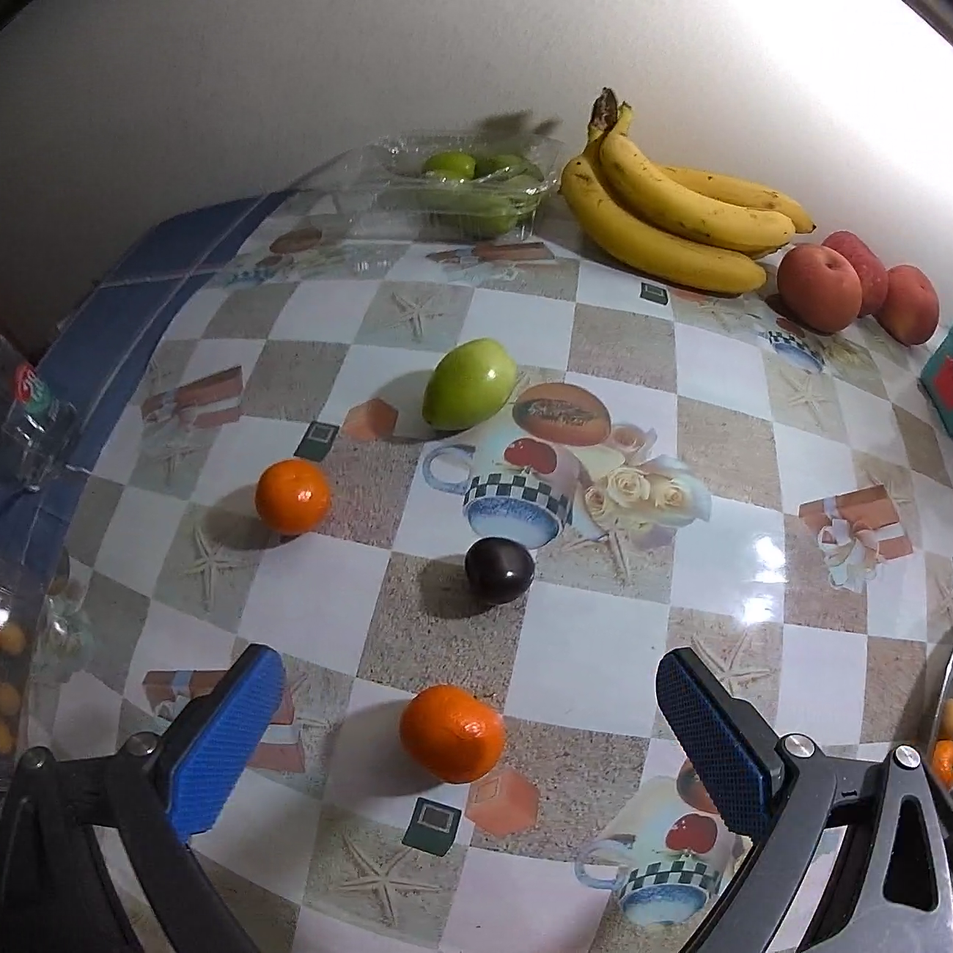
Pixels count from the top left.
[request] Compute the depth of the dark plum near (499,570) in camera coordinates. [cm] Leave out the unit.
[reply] 18.4
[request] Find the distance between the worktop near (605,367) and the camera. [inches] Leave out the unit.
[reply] 9.7
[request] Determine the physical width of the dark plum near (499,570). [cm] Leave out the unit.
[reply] 3.0
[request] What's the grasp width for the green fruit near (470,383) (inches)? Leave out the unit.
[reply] 1.5
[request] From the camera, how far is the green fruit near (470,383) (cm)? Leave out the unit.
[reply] 21.0
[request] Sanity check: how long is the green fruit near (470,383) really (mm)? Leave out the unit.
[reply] 55
